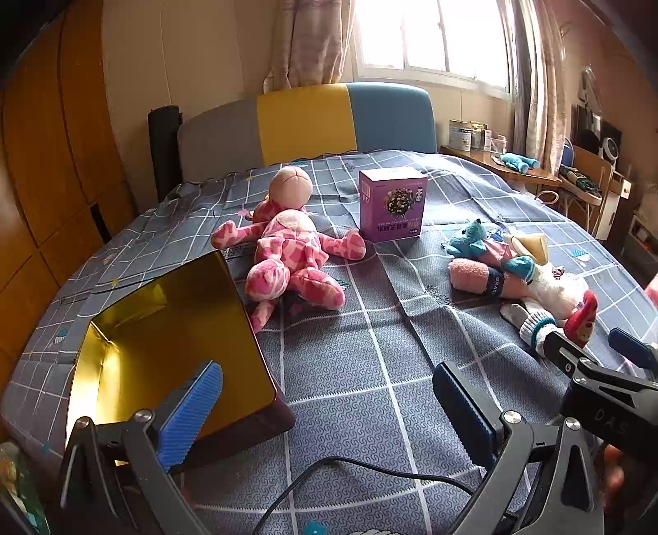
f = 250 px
What distance is the point at (279, 126) from the camera at (centimetres)?
83.4
How do the point at (479, 254) and the point at (370, 376) compare, which is closer to the camera?
point at (370, 376)
Which lies at a shorter distance from the camera: the point at (366, 309) or the point at (330, 241)?
point at (366, 309)
